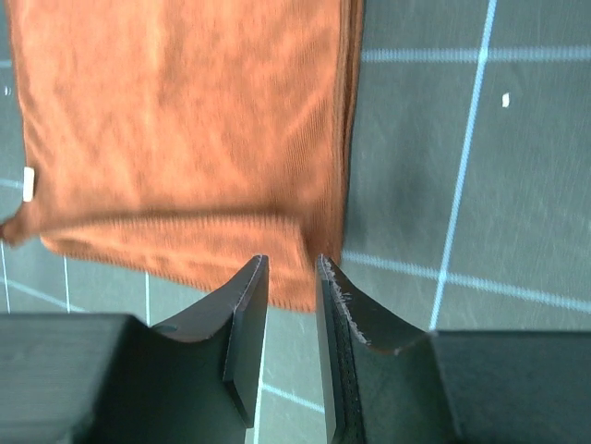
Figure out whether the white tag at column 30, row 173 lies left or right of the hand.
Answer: Left.
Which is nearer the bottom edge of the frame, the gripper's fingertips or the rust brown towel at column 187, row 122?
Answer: The gripper's fingertips.
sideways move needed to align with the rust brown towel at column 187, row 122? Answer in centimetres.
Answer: Left by 6.9 cm.
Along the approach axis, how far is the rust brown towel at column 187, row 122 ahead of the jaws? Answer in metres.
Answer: 0.119 m.
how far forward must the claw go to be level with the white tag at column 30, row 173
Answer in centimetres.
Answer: 15.1 cm.
